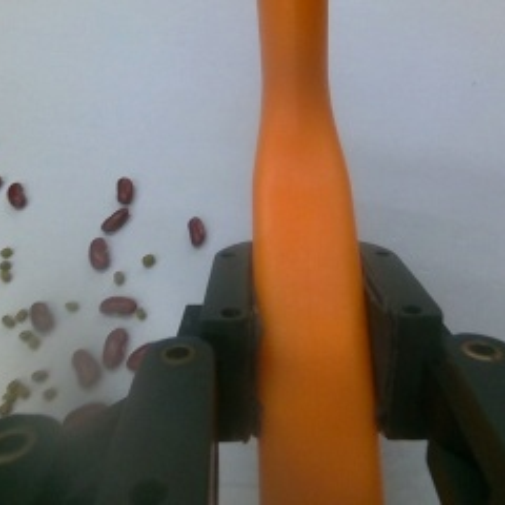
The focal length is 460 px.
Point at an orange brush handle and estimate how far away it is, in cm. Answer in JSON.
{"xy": [318, 440], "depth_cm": 7.4}
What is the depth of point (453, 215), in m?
0.19
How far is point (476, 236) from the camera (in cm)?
18.7
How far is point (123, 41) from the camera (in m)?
0.30
